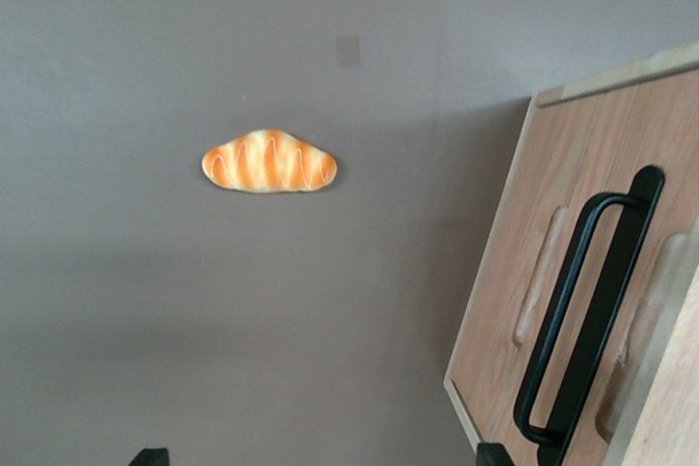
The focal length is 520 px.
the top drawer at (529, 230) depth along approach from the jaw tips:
12 in
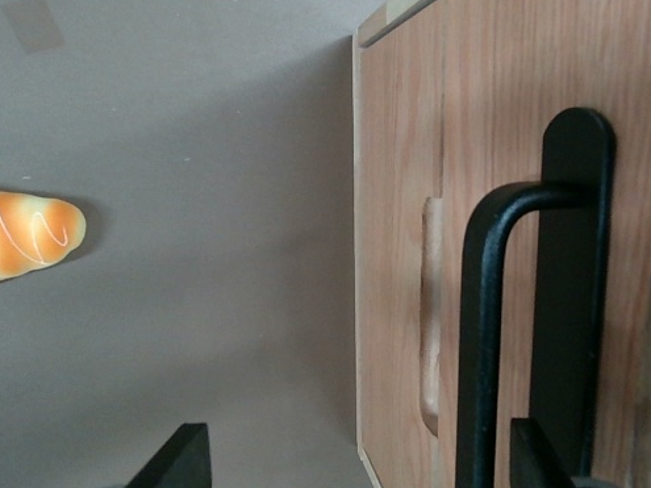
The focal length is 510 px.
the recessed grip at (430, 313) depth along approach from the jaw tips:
4 in
